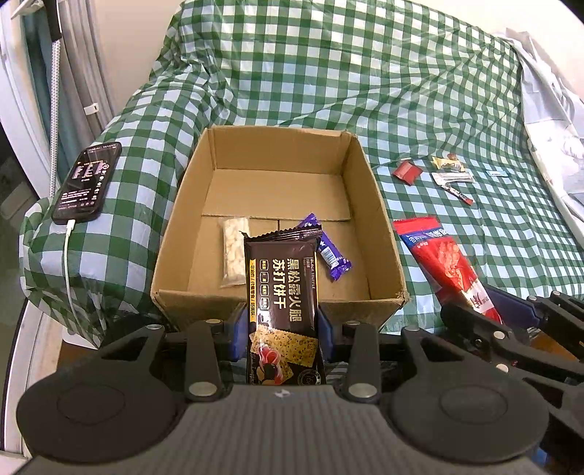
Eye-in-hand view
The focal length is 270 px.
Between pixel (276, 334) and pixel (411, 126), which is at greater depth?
Pixel (411, 126) is more distant.
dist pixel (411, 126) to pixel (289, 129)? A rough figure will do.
It comes to 0.42 m.
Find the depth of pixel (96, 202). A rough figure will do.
Around 0.28 m.
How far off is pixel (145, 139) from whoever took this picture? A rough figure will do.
The camera is 0.40 m from pixel (145, 139).
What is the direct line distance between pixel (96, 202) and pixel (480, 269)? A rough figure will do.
They're about 0.67 m apart.
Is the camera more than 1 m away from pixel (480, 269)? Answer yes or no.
no
